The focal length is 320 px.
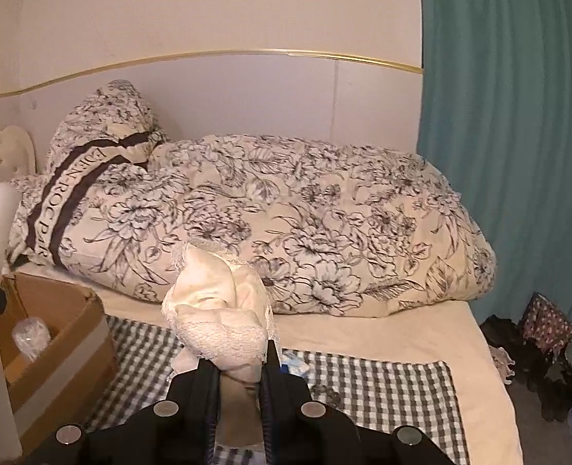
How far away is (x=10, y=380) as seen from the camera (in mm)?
329

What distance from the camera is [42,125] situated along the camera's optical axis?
132.0 centimetres

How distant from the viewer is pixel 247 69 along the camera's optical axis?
3.670 feet

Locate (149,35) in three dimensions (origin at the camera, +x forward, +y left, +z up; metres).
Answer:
(1.102, 0.549, 0.882)

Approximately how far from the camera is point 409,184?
0.723 meters

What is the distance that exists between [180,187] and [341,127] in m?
0.738

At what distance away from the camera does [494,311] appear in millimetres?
1402

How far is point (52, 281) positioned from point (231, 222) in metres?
0.344

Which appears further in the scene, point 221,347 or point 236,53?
point 236,53

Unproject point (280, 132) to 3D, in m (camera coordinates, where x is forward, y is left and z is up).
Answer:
(1.199, 0.012, 0.389)

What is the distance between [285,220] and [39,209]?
1.820 ft

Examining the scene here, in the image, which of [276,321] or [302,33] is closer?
[276,321]

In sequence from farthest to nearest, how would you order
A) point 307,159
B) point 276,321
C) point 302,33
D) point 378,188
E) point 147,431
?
point 302,33
point 307,159
point 378,188
point 276,321
point 147,431

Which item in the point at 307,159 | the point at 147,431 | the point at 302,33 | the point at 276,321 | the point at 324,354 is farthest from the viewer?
the point at 302,33

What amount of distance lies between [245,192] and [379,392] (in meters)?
0.503

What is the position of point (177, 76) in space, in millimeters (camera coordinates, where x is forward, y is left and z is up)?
(1159, 424, 664)

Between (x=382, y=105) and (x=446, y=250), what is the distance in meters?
0.697

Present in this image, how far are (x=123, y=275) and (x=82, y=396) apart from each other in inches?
11.08

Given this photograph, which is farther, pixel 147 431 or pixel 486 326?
pixel 486 326

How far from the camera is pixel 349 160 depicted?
79.8 cm

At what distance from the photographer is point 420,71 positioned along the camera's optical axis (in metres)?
1.020

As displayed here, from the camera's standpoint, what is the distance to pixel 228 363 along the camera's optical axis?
106 mm

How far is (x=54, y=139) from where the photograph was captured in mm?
785
